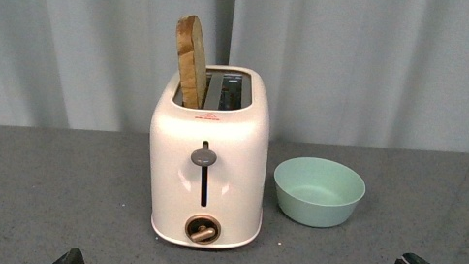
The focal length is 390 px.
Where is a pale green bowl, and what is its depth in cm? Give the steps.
Position in the image: (321, 191)
Edges: (277, 192), (364, 192)
Apparent size = 364 − 277 = 87 px
True size ≈ 11.4 cm
Depth = focal length × true size ÷ apparent size = 390 × 11.4 ÷ 87 = 51.1 cm
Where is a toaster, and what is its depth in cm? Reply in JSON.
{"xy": [208, 150], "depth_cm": 36.3}
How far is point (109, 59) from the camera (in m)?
0.667
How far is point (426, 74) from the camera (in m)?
0.635
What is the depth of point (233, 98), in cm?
45.7
